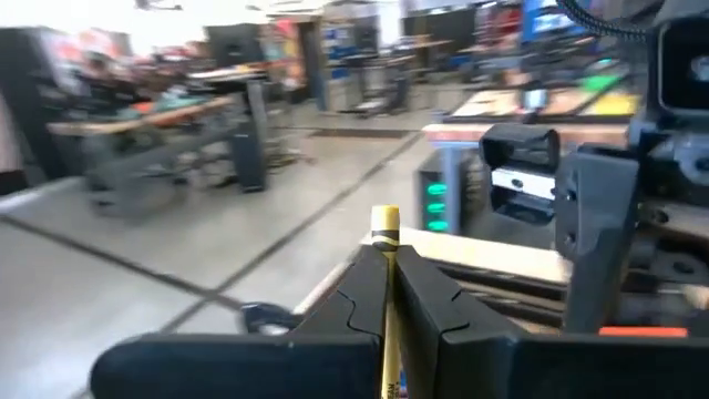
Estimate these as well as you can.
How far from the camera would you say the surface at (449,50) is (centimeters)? The depth is 499.2 centimeters.
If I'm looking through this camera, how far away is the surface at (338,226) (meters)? The surface at (338,226) sits about 2.651 meters away.
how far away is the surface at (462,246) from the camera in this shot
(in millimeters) Around 640 millimeters.
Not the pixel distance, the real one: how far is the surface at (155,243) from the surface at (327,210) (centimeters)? About 132.3 centimeters.
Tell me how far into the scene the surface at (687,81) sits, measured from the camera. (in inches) 5.5 inches.
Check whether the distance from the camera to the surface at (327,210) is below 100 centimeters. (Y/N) N
